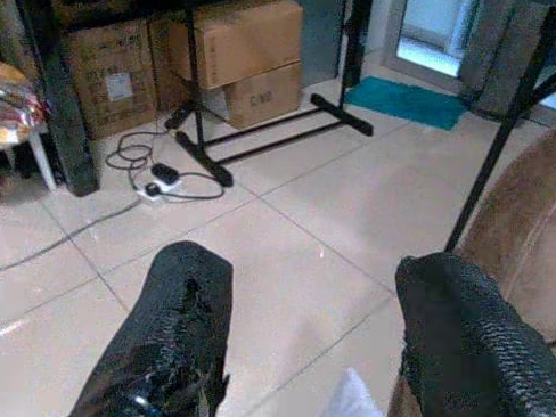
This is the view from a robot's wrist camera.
point <193, 354> further from lens than point <92, 270>
Answer yes or no.
=> no
Compute the depth of point <39, 295> in camera coordinates. In centimeters, please.
=> Around 114.4 cm.
I'm trying to tell which is farther from the camera, point <111, 108> or point <484, 206>.
=> Point <111, 108> is farther.
Could you work out the distance between point <50, 206> and point <484, 206>, in centimeters?
=> 125.9 cm
Find the distance between point <50, 206> and the camera. In centimeters, please.
=> Depth: 140.8 cm.
Is point <169, 337> out past 10 cm from the camera? Answer yes or no.
=> no
How much distance lies between point <111, 108> and point <193, 354>, point to point, in centimeters?
=> Just about 174.9 cm.
